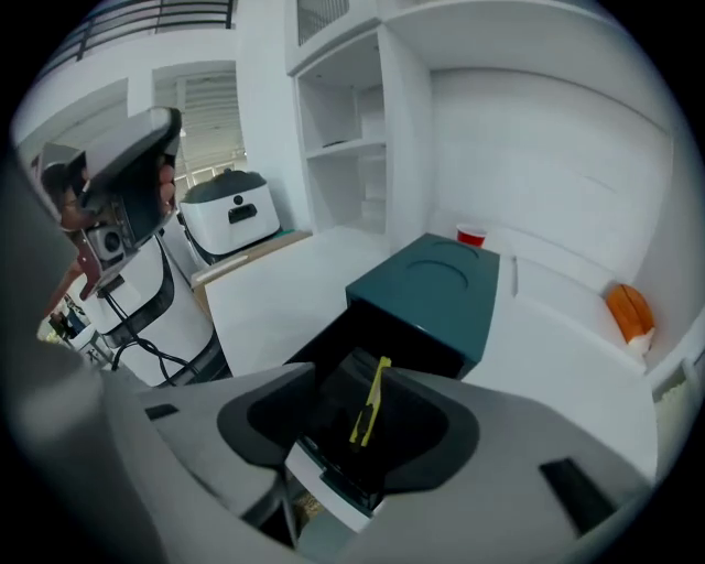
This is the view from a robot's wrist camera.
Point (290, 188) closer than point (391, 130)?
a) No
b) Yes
a
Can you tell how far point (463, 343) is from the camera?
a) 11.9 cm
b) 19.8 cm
a
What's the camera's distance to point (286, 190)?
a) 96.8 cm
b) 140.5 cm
a
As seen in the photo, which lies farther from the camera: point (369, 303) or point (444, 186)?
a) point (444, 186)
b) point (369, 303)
a
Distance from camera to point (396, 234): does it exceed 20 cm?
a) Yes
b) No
a
